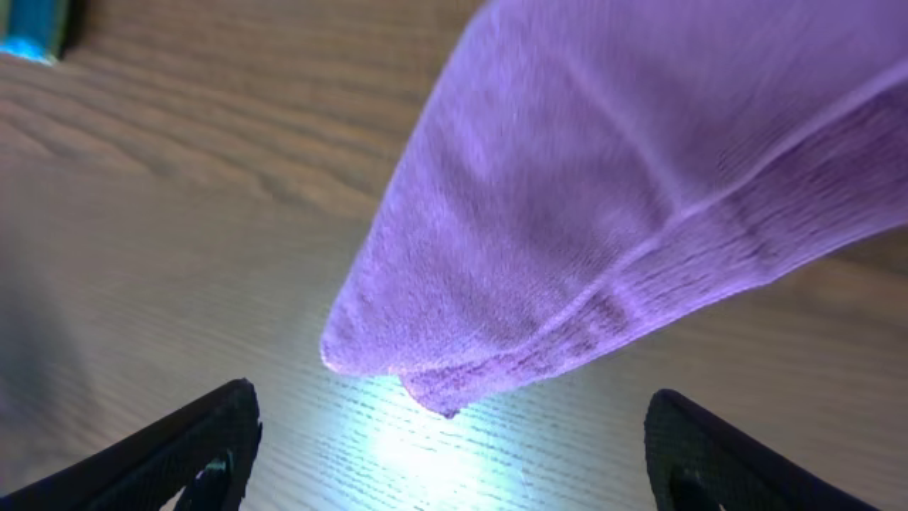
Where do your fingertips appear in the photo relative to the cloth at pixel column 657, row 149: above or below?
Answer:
below
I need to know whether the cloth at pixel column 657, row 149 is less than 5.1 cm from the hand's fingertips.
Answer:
nope
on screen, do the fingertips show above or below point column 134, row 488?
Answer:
above
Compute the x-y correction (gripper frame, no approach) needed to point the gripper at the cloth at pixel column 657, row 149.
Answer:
7.3 cm to the right, then 3.7 cm up
